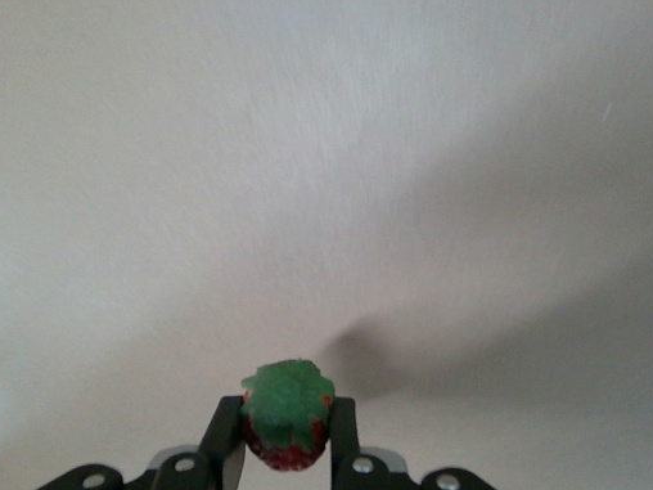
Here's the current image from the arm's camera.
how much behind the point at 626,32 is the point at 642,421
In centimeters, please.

2.4 centimetres more distance.

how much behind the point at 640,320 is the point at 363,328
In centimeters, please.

3.1 centimetres more distance.

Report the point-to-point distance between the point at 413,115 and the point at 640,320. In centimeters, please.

About 10.1 centimetres.

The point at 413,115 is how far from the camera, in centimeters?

17.0 centimetres, roughly.

